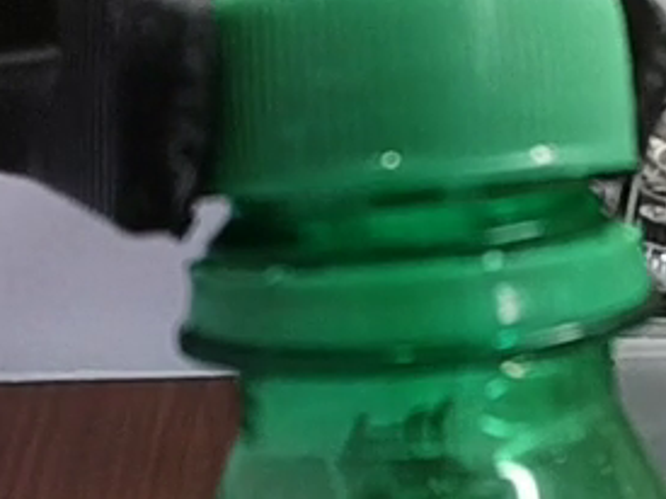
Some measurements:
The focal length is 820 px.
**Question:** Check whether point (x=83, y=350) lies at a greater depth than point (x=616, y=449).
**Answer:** Yes

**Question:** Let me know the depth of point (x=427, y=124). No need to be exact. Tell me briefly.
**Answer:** Along the camera's viewing axis, point (x=427, y=124) is 5 centimetres out.

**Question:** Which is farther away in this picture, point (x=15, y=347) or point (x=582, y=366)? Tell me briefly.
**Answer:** Given point (x=15, y=347) and point (x=582, y=366), the farther one from the lens is point (x=15, y=347).

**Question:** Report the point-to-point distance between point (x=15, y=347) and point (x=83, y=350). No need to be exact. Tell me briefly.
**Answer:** The real-world distance between point (x=15, y=347) and point (x=83, y=350) is approximately 7 centimetres.

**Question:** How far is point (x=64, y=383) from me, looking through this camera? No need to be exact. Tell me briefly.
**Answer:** The camera sees point (x=64, y=383) at a depth of 71 centimetres.

